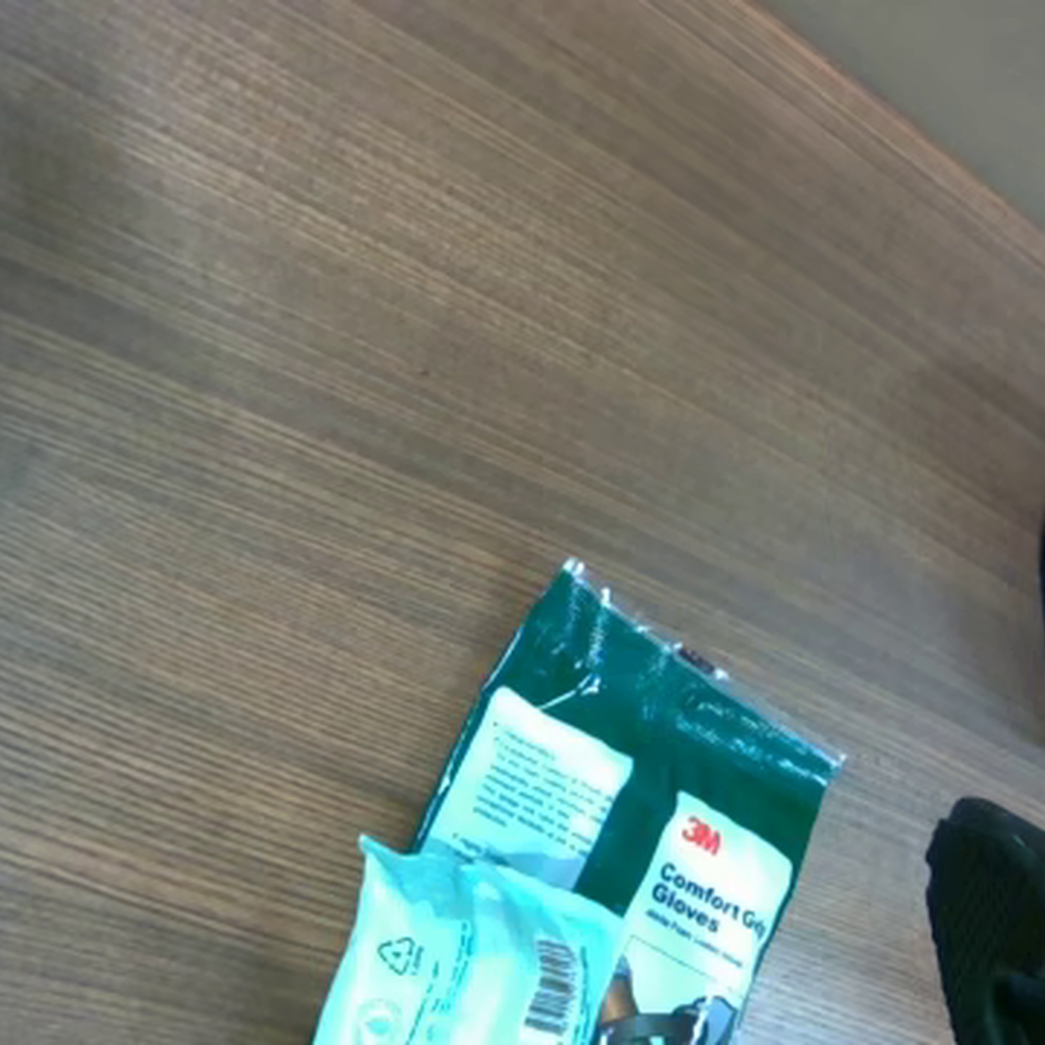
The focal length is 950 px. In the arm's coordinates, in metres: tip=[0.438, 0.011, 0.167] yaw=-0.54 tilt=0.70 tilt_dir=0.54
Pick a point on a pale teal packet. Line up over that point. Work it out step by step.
Pale teal packet: at (480, 959)
Spot straight below the gripper: (201, 734)
Gap right in the image: about 0.071 m
Gap up in the image: about -0.058 m
Image right, in the arm's axes = (cos(yaw), sin(yaw)) = (cos(-0.54), sin(-0.54)) = (0.858, -0.514)
Image up, in the arm's axes = (-sin(yaw), cos(yaw)) = (0.514, 0.858)
Move = gap right * image right + gap up * image up = 0.071 * (0.858, -0.514) + (-0.058) * (0.514, 0.858) = (0.031, -0.086) m
Target = tip + move = (0.438, 0.011) + (0.031, -0.086) = (0.469, -0.075) m
Length of the move = sqrt(0.031^2 + (-0.086)^2) = 0.091 m
Already lined up (within 0.02 m)? 0.091 >= 0.02, so no
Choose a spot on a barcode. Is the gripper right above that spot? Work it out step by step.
Barcode: at (544, 1002)
Spot straight below the gripper: (201, 734)
Gap right in the image: about 0.090 m
Gap up in the image: about -0.071 m
Image right, in the arm's axes = (cos(yaw), sin(yaw)) = (cos(-0.54), sin(-0.54)) = (0.858, -0.514)
Image up, in the arm's axes = (-sin(yaw), cos(yaw)) = (0.514, 0.858)
Move = gap right * image right + gap up * image up = 0.090 * (0.858, -0.514) + (-0.071) * (0.514, 0.858) = (0.041, -0.107) m
Target = tip + move = (0.438, 0.011) + (0.041, -0.107) = (0.479, -0.096) m
Length of the move = sqrt(0.041^2 + (-0.107)^2) = 0.115 m
Lined up (within 0.02 m)? 0.115 >= 0.02, so no
